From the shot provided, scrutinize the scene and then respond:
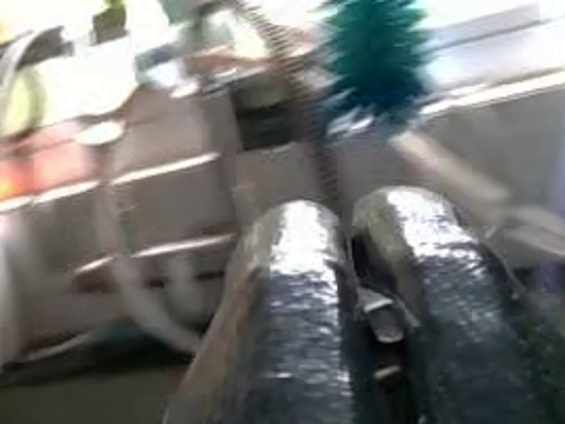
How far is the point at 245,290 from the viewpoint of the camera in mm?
71

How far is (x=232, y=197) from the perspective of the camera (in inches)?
23.68

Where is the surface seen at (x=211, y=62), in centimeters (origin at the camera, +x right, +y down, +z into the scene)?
(-5.0, -10.4, 58.4)

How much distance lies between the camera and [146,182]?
61.2 cm

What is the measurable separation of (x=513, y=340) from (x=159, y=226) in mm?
559

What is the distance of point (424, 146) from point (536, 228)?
9.2 centimetres

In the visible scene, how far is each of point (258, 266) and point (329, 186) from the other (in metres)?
0.521

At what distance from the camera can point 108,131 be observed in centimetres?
61.2

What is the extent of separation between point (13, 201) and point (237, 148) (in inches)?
8.75

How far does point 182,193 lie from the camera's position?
0.610 metres

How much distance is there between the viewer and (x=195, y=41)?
0.595m

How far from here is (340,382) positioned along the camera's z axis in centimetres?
6.1

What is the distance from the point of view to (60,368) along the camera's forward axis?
0.658 m

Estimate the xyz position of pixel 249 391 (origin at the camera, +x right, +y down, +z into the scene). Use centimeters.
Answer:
(-0.3, 1.3, 6.1)

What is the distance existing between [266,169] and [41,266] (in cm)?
23.0

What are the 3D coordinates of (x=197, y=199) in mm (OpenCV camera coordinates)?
(-63, -9, 608)

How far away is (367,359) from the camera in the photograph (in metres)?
0.067

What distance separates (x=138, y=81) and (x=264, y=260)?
552 millimetres
